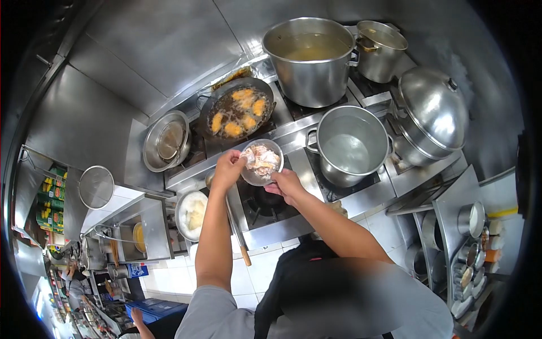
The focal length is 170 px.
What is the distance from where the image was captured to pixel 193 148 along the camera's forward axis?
1.014m

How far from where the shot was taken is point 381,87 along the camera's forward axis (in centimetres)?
69.5

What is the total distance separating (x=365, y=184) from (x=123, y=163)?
1216mm

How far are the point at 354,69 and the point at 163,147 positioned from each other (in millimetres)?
1206

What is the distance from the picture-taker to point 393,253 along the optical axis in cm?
111.7

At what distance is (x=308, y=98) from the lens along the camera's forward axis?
0.740m

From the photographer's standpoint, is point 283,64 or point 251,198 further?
point 251,198

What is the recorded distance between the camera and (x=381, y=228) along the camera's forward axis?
3.904 ft

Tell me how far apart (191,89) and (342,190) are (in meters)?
0.991

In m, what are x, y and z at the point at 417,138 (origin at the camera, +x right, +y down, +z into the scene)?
(0.620, -0.146, 0.490)

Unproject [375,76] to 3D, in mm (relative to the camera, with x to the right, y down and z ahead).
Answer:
(576, -507, 659)

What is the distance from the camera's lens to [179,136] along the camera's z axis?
2.830 ft

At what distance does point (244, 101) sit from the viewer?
2.670 feet

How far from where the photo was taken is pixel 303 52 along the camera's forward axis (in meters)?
0.608

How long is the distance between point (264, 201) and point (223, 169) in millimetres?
445

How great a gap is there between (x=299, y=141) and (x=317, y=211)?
0.526 m

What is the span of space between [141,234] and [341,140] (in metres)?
1.673

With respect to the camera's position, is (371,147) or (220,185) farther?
(371,147)

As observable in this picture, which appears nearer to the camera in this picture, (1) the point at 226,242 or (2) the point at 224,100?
(1) the point at 226,242

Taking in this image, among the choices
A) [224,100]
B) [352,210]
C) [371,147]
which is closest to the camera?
[371,147]

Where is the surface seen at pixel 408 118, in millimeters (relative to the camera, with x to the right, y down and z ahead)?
(553, -212, 469)

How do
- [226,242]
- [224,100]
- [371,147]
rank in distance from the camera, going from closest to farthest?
[226,242]
[371,147]
[224,100]

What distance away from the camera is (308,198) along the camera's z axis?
1.468 ft
